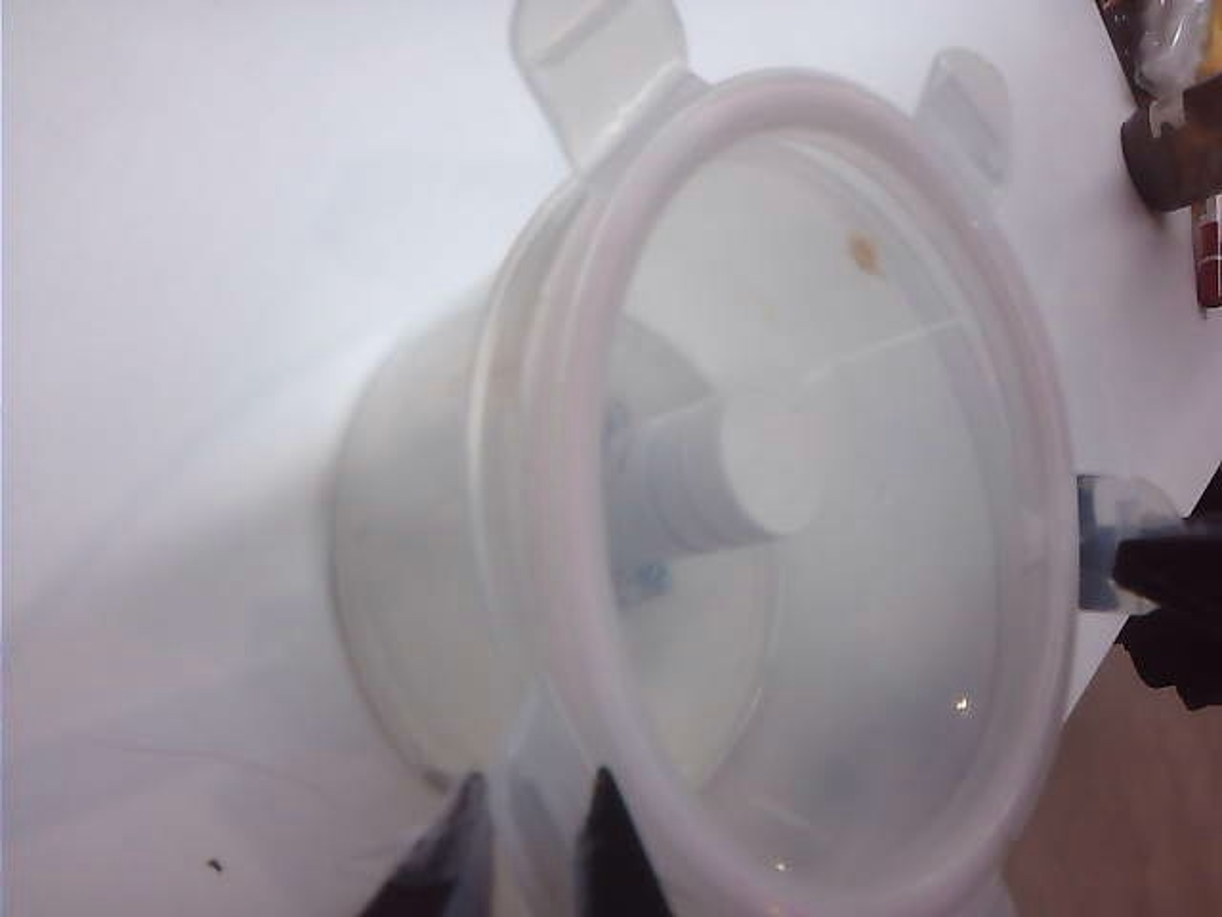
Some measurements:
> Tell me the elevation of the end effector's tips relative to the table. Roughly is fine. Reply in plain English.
The drop is 0.09 m.
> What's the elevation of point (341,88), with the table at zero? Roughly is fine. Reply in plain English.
It's 0.00 m up.
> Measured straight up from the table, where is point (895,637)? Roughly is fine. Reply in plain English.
Its height is 0.05 m.
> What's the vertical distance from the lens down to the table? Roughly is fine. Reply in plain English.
It's 0.17 m up.
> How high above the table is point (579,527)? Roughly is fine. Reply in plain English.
It's 0.09 m up.
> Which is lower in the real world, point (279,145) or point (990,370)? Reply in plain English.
Point (279,145) is lower.
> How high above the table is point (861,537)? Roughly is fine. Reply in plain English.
Its height is 0.05 m.
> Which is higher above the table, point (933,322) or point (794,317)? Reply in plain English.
It's point (933,322).
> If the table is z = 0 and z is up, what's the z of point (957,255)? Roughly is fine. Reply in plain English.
It's 0.09 m up.
